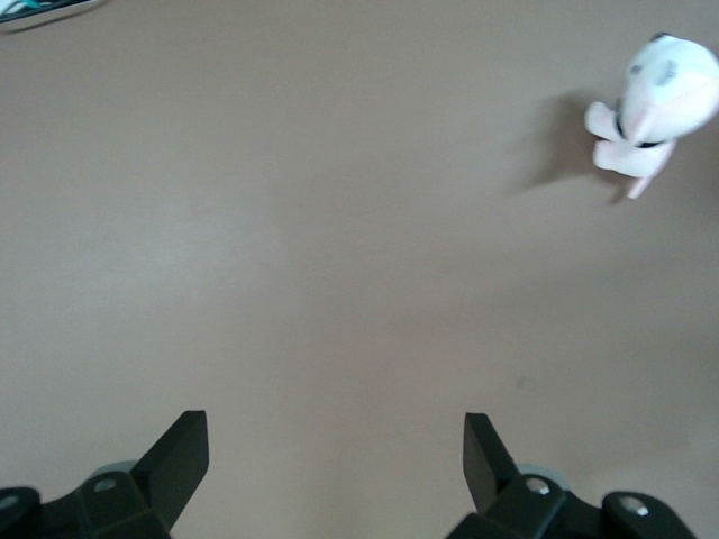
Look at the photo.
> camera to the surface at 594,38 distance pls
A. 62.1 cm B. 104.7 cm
A
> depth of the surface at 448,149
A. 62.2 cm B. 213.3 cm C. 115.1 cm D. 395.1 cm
A
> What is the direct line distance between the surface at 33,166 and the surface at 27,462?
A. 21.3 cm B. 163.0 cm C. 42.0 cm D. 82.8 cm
C
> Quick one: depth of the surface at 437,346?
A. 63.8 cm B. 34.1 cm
A
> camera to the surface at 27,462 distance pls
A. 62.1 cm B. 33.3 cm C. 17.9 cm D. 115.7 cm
A
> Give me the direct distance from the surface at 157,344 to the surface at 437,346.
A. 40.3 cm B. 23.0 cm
A
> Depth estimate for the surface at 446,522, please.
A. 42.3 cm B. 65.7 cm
B
